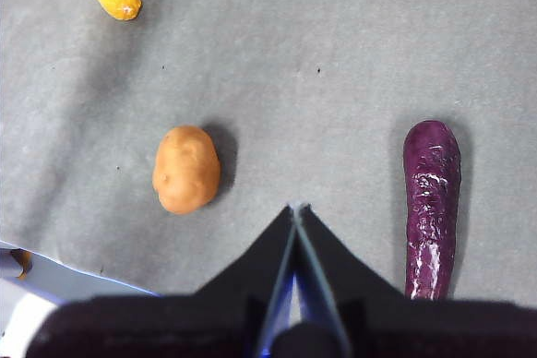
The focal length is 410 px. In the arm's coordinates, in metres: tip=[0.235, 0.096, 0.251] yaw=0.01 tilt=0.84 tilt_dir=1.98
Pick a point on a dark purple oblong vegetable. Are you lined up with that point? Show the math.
Dark purple oblong vegetable: pixel (431, 207)
Spot straight below the gripper: (408, 266)
Gap right in the picture ~ 0.022 m
Gap up in the picture ~ 0.041 m
Picture right, in the arm's axes = (cos(yaw), sin(yaw)) = (cos(0.01), sin(0.01)) = (1.000, 0.010)
Picture up, in the arm's axes = (-sin(yaw), cos(yaw)) = (-0.010, 1.000)
Move = gap right * picture right + gap up * picture up = 0.022 * (1.000, 0.010) + 0.041 * (-0.010, 1.000) = (0.022, 0.041) m
Target = tip + move = (0.235, 0.096) + (0.022, 0.041) = (0.257, 0.137) m
Length of the move = sqrt(0.022**2 + 0.041**2) = 0.047 m
Lined up (within 0.02 m)? 0.047 >= 0.02, so no
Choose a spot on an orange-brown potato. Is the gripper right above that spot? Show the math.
Orange-brown potato: pixel (186, 170)
Spot straight below the gripper: (408, 266)
Gap right in the picture ~ -0.197 m
Gap up in the picture ~ 0.090 m
Picture right, in the arm's axes = (cos(yaw), sin(yaw)) = (cos(0.01), sin(0.01)) = (1.000, 0.010)
Picture up, in the arm's axes = (-sin(yaw), cos(yaw)) = (-0.010, 1.000)
Move = gap right * picture right + gap up * picture up = -0.197 * (1.000, 0.010) + 0.090 * (-0.010, 1.000) = (-0.198, 0.088) m
Target = tip + move = (0.235, 0.096) + (-0.198, 0.088) = (0.037, 0.184) m
Length of the move = sqrt((-0.198)**2 + 0.088**2) = 0.217 m
Lined up (within 0.02 m)? 0.217 >= 0.02, so no
